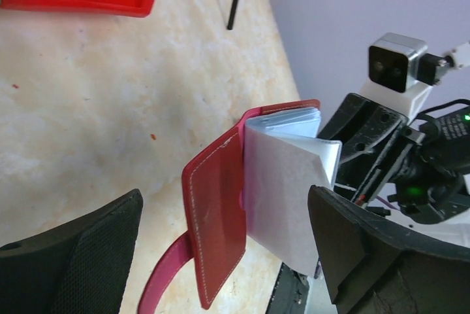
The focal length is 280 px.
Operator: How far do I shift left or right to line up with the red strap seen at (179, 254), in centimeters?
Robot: 2.7 cm to the left.
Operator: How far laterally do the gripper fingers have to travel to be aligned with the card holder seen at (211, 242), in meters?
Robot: 0.010 m to the left.
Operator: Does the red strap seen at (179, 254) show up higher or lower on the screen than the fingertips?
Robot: Lower.
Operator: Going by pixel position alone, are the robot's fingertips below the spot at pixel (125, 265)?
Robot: No.
